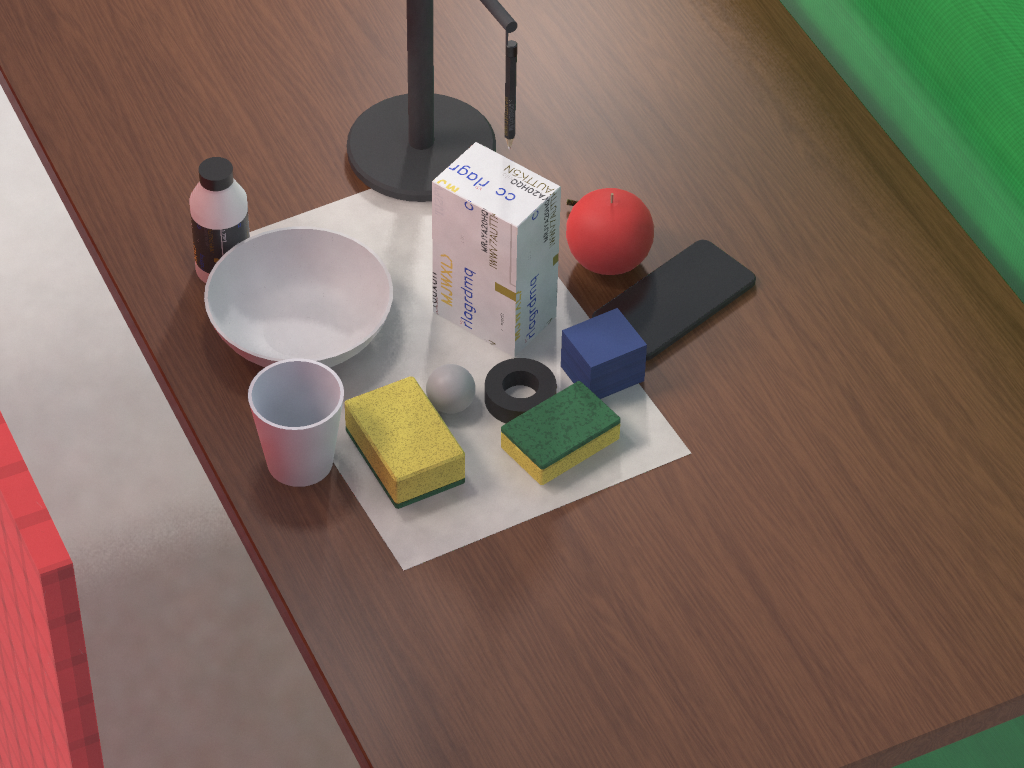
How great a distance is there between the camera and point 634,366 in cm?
258.3

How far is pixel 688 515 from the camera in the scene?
8.218 ft

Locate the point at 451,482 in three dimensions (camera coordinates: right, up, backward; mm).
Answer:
(-51, -83, -2513)

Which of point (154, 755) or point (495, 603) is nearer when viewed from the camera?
point (495, 603)

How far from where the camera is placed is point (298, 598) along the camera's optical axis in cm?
244.0

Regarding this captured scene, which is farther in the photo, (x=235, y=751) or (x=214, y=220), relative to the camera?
(x=235, y=751)

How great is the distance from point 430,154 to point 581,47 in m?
0.221

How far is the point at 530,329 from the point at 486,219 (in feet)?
0.460

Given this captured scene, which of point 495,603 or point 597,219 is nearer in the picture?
point 495,603

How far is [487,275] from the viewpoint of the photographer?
257.0cm

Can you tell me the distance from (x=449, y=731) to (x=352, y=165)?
0.640m

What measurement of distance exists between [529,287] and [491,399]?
103 mm

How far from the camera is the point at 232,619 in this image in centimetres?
359.0

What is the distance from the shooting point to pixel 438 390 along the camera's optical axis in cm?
254.8

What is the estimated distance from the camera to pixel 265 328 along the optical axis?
2.635 m

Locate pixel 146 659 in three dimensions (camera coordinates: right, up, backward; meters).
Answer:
(-0.435, -0.328, -3.548)

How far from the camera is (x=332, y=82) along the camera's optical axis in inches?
112.55
